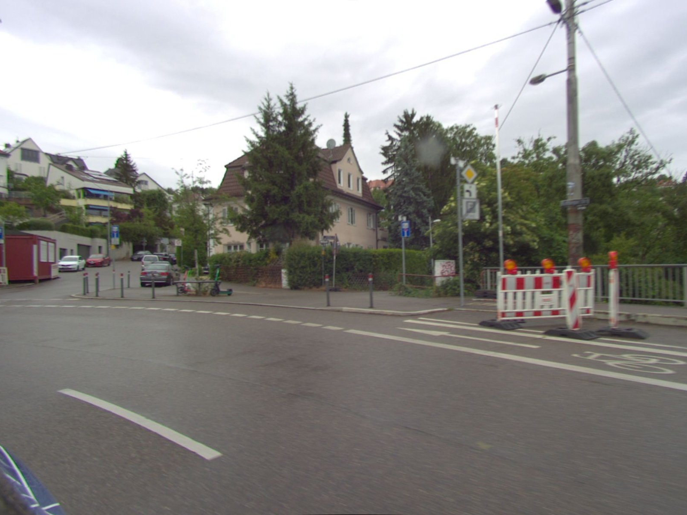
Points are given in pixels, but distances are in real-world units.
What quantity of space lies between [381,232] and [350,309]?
3350 centimetres

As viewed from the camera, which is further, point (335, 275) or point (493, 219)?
point (335, 275)

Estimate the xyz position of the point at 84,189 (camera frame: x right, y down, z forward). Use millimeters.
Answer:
(-42979, -10935, 72501)

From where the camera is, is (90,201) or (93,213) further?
(93,213)

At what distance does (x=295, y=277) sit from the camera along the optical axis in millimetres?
23073

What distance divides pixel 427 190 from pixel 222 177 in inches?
771

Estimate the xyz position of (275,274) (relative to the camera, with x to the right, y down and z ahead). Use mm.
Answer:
(-3895, 932, 24628)

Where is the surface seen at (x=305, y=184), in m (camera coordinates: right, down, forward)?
(-2.32, -4.34, 26.31)

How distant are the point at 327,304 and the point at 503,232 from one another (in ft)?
24.1

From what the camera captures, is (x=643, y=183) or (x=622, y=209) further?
(x=643, y=183)

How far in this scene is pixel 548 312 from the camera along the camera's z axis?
8.74 meters

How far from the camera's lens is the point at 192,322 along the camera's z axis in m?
10.5

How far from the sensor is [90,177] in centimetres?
7677

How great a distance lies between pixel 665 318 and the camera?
8.12m

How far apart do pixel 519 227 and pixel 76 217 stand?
66.5 metres

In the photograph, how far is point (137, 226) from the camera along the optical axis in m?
69.1

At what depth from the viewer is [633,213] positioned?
26.3 metres

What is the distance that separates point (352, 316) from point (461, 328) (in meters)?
3.20

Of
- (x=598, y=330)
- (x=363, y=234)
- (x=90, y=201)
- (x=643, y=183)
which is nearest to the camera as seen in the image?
(x=598, y=330)

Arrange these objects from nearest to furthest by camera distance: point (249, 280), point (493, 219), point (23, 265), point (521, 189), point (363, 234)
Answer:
point (493, 219)
point (521, 189)
point (249, 280)
point (23, 265)
point (363, 234)

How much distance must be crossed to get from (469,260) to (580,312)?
9.24 m

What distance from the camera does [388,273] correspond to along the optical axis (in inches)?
1065

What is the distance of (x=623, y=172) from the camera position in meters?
29.4
